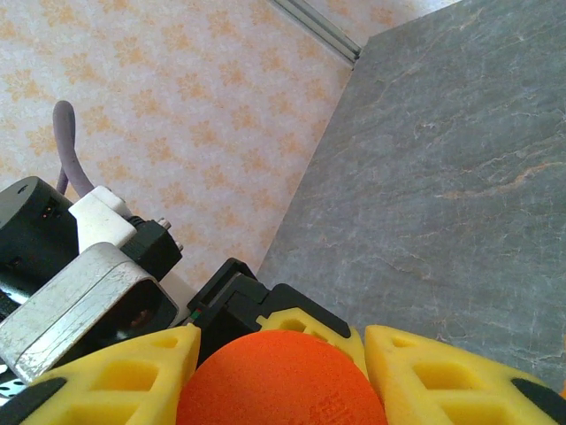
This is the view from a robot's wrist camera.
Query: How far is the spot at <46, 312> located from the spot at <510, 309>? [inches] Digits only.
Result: 13.7
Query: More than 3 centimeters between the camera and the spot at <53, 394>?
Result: Yes.
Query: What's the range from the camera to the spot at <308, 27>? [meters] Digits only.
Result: 0.761
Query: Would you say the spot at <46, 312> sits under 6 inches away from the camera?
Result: Yes.
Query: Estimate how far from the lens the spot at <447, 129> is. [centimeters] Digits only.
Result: 45.4
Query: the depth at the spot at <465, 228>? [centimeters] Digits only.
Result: 37.7
